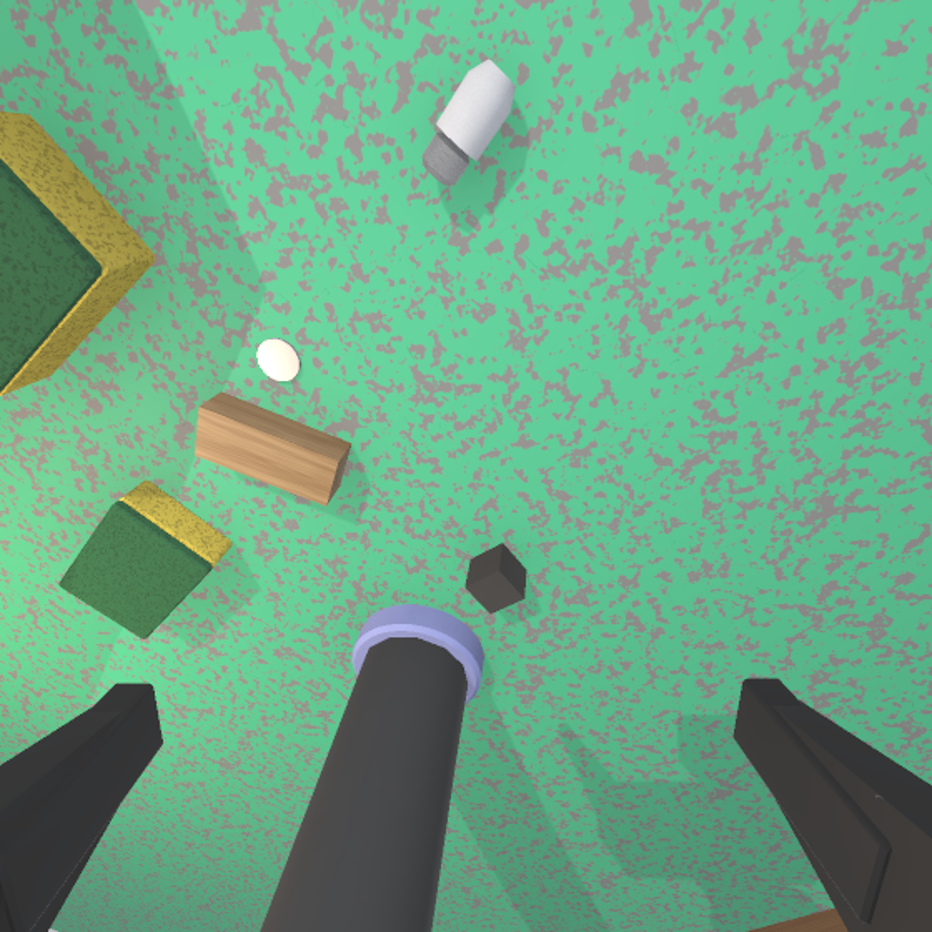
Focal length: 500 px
TCP to the plug, side/vertical/depth components?
Right 1 centimetre, then up 13 centimetres, then forward 14 centimetres
Relative to the gripper, how far over to the left or right is the sponge located at (143,560)?
Left 19 centimetres
Align with the block located at (270,448): left or right?
Left
Checking alignment with the sponge located at (54,255): does the arm go left or right?
Left
